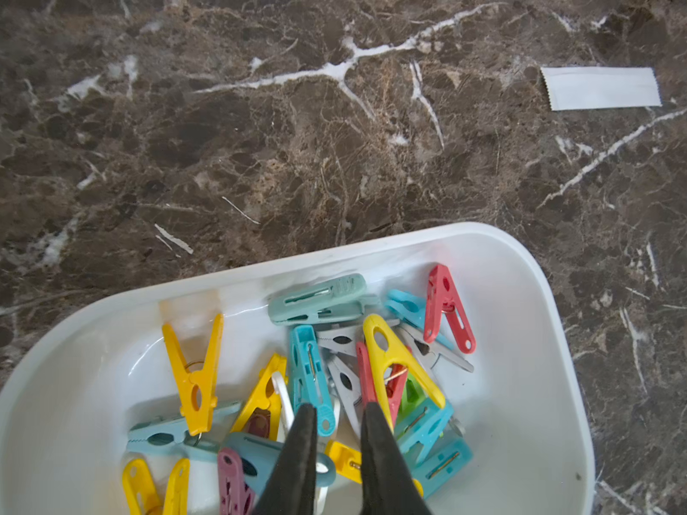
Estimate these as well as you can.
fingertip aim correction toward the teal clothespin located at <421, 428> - right by 1.9 inches and down by 2.8 inches
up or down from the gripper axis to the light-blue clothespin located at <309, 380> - down
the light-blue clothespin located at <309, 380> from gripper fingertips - 2.7 inches
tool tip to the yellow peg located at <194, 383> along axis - 1.7 inches
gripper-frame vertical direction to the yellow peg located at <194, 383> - down
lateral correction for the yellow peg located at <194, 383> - left
